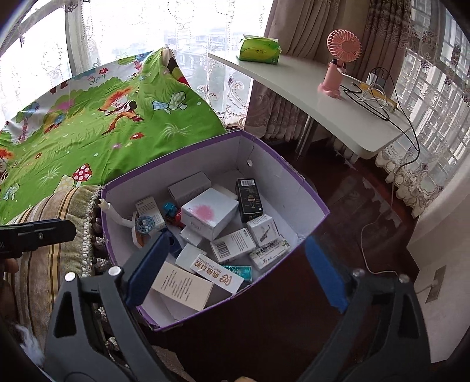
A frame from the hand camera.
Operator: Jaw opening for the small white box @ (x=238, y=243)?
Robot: Roughly 41 mm
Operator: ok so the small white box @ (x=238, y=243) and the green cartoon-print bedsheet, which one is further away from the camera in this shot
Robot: The green cartoon-print bedsheet
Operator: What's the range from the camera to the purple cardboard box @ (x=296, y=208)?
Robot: Roughly 327 mm
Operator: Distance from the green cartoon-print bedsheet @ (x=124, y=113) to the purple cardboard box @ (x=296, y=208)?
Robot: Roughly 508 mm
